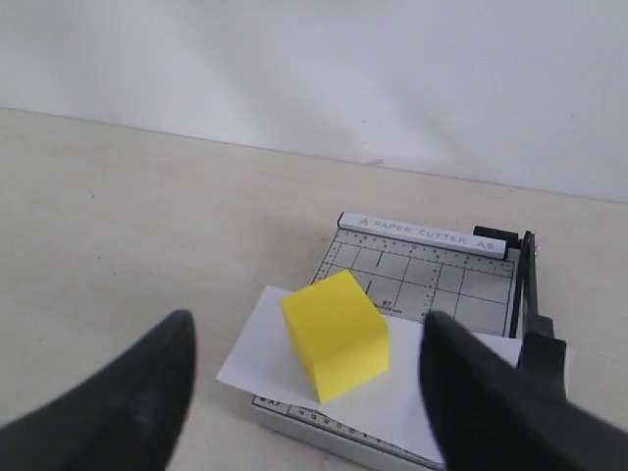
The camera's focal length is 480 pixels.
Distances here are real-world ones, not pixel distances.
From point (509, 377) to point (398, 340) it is 326 millimeters.
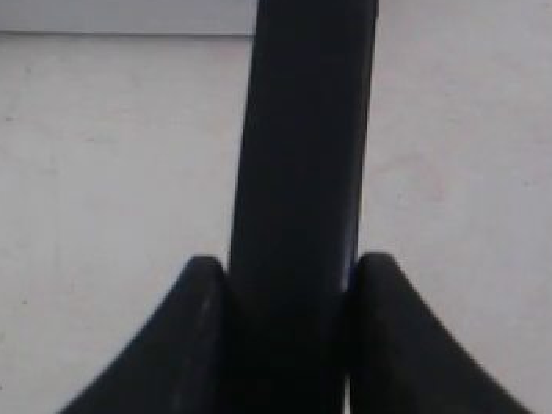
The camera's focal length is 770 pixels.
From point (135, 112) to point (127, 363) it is 133 millimeters.
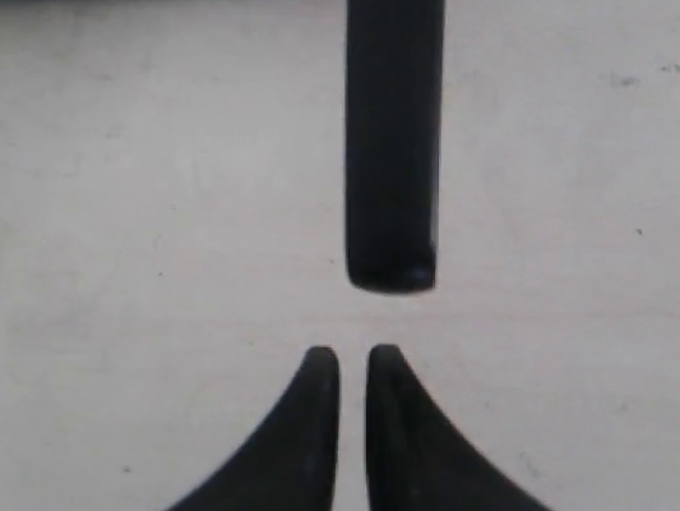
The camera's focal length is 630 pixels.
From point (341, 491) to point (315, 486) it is 131 millimeters.
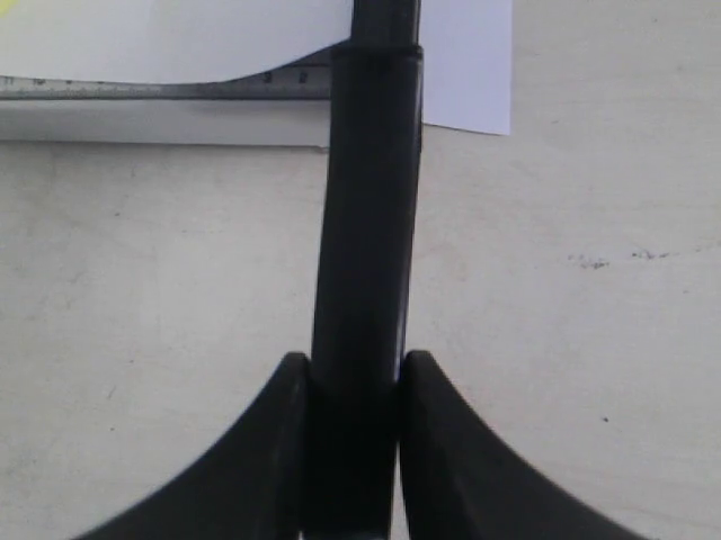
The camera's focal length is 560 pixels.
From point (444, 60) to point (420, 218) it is 54 millimeters.
